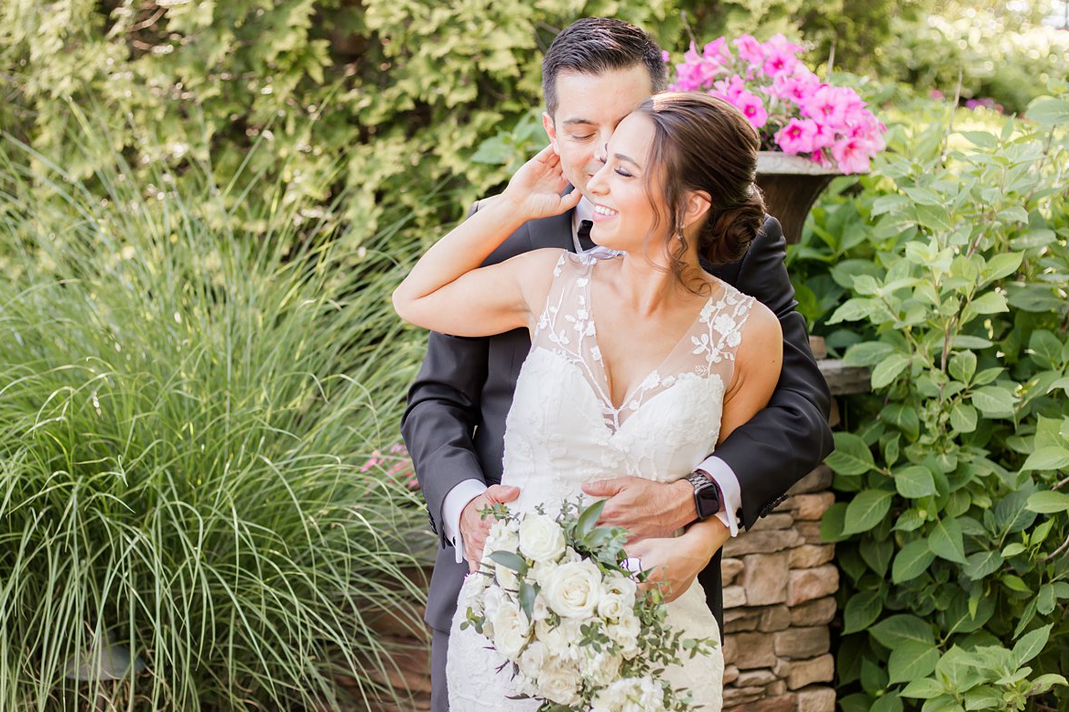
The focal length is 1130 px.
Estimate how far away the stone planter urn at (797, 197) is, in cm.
345.1
